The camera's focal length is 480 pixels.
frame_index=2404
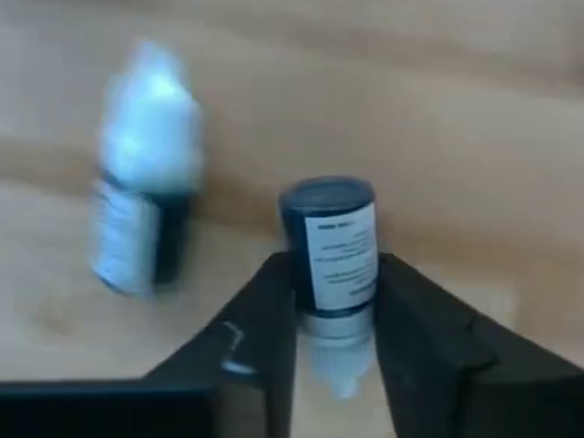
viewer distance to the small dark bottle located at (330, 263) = 3.6 in
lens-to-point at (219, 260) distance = 4.6 in
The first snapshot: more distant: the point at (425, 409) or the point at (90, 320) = the point at (90, 320)
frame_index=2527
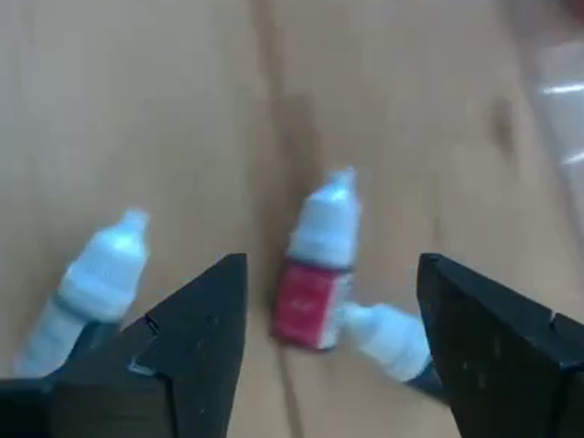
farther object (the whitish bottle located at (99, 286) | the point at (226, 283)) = the whitish bottle located at (99, 286)
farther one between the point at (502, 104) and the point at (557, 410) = the point at (502, 104)
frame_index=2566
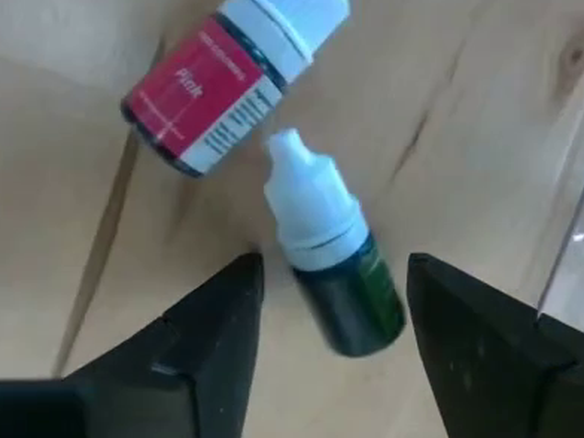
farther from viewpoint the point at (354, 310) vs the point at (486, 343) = the point at (354, 310)
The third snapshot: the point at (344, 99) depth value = 3.8 in
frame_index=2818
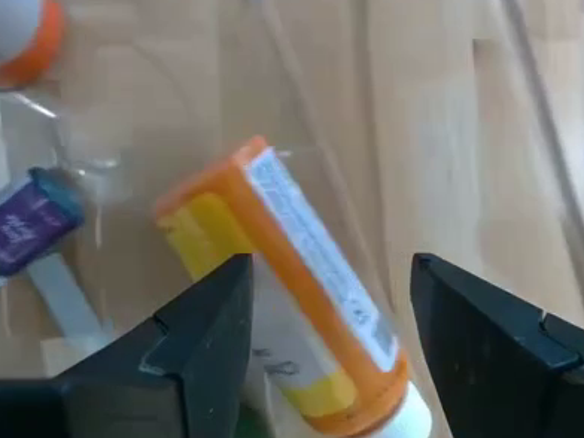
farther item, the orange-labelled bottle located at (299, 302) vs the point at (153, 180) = the point at (153, 180)
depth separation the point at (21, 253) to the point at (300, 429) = 1.7 in
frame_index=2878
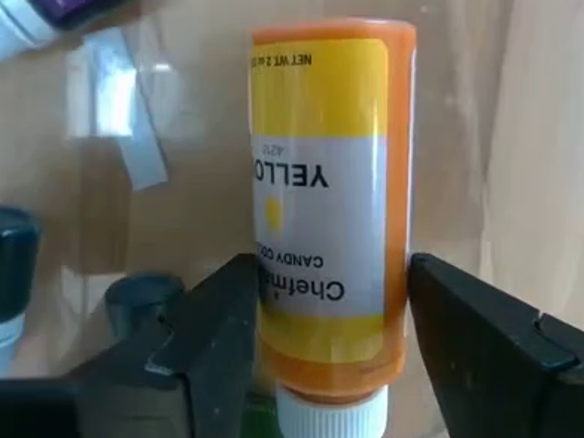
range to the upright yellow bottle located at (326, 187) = 3.5 in
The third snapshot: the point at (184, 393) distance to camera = 2.2 in
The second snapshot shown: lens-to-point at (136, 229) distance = 4.9 in
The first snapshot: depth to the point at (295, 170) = 4.3 in
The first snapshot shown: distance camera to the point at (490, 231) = 4.3 in
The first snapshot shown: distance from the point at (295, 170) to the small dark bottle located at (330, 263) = 1.0 in
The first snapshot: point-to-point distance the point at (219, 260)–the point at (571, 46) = 3.5 in
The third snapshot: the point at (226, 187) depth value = 3.8 in
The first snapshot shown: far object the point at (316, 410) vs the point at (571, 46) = the point at (316, 410)
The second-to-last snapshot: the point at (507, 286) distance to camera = 6.9 in
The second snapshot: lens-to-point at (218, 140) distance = 5.3 in
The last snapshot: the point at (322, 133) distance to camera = 3.5 in
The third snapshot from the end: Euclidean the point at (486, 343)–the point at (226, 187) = 2.2 in
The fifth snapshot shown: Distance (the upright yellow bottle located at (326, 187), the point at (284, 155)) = 0.4 in
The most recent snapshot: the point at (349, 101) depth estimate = 3.4 in
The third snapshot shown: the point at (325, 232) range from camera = 3.7 in
